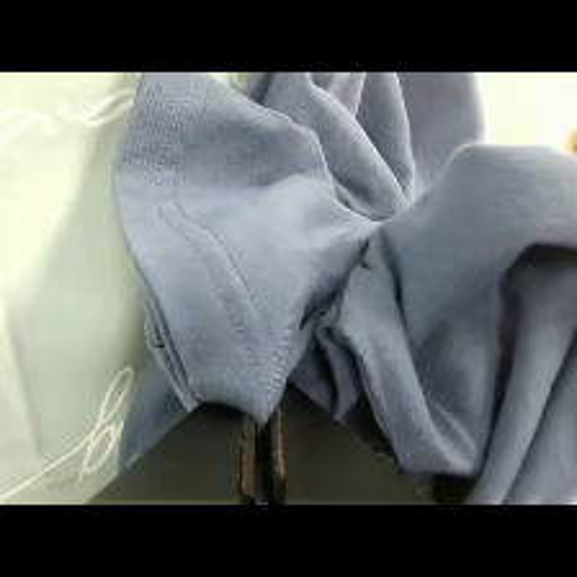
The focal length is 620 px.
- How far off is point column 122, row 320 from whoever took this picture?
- 22 centimetres
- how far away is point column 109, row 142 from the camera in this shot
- 19 centimetres
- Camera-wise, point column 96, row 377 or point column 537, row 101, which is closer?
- point column 96, row 377
